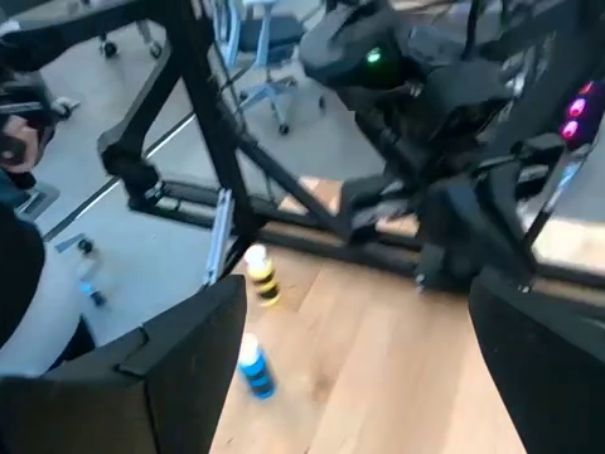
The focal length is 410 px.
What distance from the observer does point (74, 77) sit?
152.75 inches

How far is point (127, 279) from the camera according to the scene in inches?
73.54

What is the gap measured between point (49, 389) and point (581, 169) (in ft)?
7.95

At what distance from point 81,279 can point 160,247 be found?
1.203 feet

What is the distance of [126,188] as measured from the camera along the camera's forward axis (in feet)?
2.61

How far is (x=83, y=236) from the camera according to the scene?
204.5 centimetres

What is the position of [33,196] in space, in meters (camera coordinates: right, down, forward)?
(-0.987, -0.114, 1.551)

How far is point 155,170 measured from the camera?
0.81m

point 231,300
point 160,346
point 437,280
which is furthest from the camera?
point 437,280

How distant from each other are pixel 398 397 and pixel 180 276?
4.889 feet

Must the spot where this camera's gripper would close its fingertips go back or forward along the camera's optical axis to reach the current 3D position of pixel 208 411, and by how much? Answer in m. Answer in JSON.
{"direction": "back", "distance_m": 0.025}

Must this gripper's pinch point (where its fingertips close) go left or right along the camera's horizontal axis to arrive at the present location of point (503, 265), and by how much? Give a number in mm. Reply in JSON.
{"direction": "right", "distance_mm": 111}

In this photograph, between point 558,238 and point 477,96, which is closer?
point 477,96

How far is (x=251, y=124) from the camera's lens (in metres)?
2.74

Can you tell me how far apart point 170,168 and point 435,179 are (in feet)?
7.88

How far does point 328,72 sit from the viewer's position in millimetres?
286

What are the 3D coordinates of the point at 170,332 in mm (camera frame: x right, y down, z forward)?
(-23, 19, 74)

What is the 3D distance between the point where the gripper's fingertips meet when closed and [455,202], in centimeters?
17.8

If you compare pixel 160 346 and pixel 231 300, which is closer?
pixel 160 346

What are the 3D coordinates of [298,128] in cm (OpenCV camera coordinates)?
(-2.5, -63.1, 261.2)

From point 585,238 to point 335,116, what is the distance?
215.9cm

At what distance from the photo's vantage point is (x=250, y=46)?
2.35 metres

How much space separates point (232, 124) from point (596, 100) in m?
2.04

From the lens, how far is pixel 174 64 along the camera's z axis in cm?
54.5

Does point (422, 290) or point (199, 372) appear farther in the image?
point (422, 290)

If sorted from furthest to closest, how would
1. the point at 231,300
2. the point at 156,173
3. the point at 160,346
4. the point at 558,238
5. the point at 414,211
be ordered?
1. the point at 156,173
2. the point at 558,238
3. the point at 414,211
4. the point at 231,300
5. the point at 160,346

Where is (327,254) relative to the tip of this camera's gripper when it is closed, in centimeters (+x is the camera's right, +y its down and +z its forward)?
(2.4, 2.6, 55.5)
